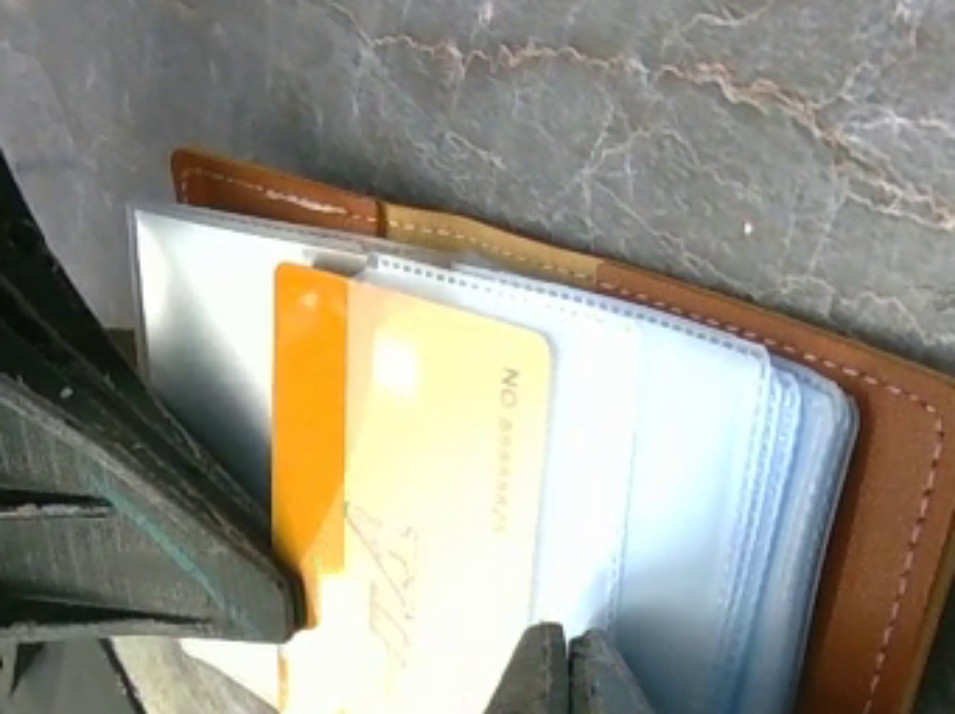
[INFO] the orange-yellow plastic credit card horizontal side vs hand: left
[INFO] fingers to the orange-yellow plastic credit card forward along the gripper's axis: 0.035m
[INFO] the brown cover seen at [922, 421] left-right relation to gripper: right
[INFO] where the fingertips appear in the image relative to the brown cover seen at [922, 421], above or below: below
